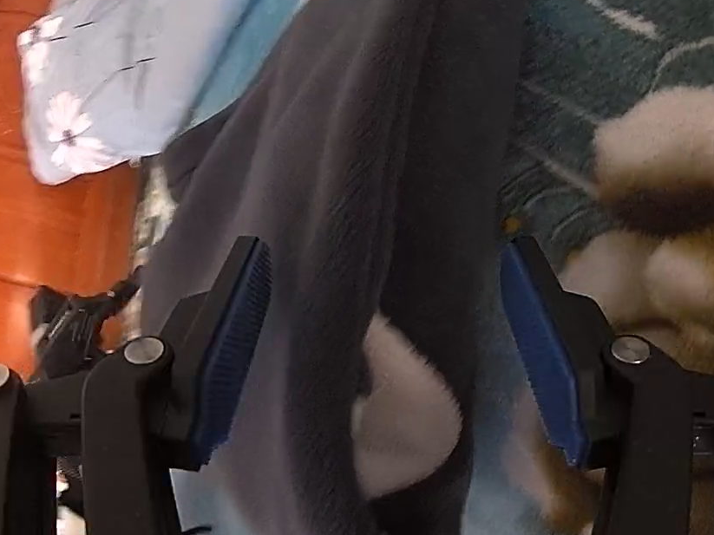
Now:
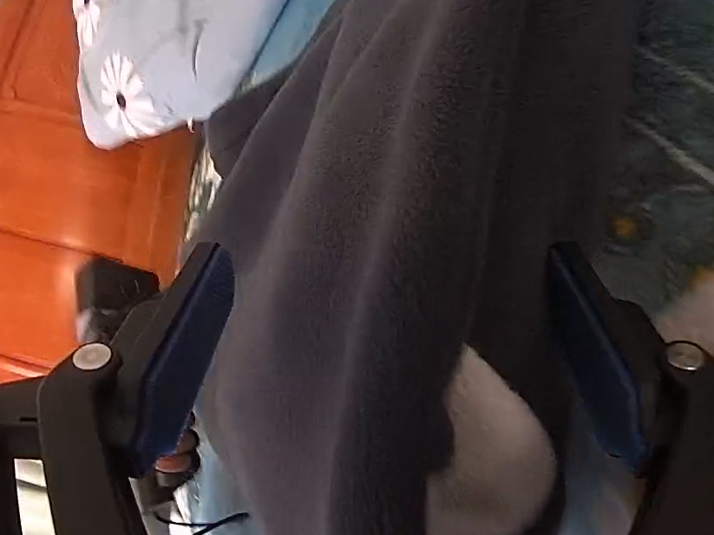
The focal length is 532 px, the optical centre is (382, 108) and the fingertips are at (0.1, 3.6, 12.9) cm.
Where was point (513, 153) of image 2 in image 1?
[416, 164]
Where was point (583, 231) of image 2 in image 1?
[477, 230]
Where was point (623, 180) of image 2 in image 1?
[509, 189]
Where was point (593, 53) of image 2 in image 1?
[483, 87]
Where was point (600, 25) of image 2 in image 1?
[489, 65]
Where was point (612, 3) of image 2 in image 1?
[499, 46]
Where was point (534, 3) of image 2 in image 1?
[435, 45]
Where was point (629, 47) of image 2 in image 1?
[513, 81]
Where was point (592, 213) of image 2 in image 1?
[485, 215]
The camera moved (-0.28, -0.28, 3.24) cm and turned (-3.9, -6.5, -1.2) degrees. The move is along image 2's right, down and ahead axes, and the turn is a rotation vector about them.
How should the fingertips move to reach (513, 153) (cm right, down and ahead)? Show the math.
Same point in image 1: (416, 164)
Lens distortion: small
Corrected for the turn = (416, 164) rotated by (3.9, 6.5, 1.2) degrees = (476, 129)
Shift in x = 476 - 513 = -37 px
Pixels from centre = 476 - 382 = 94 px
Depth = (focal length × move right - pixels from centre × move ahead) / shift = (532 × (-0.28) - 94 × 3.24) / (-37) = (-148.96 - 304.56) / (-37) = -453.52 / (-37) = 12.3 cm
Right of the camera = (x - centre x) × depth / focal length = (513 - 382) × 12.3 / 532 = 3.0 cm
Down from the camera = (y - centre y) × depth / focal length = (153 - 108) × 12.3 / 532 = 1.0 cm
From the fingertips = (right, down, depth) - fingertips = (3.0, 1.0, 12.3) - (0.1, 3.6, 12.9) = (2.9, -2.6, -0.6) cm
Between the fingers? no
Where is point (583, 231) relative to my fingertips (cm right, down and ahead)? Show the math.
Same point in image 1: (477, 230)
Lens distortion: too large to triangulate
Depth by eye ≈ 11.3 cm
Right of the camera ≈ 4.6 cm
Down from the camera ≈ 2.8 cm
From the fingertips = (right, down, depth) - fingertips = (4.6, 2.8, 11.3) - (0.1, 3.6, 12.9) = (4.5, -0.8, -1.6) cm
Between the fingers? maybe
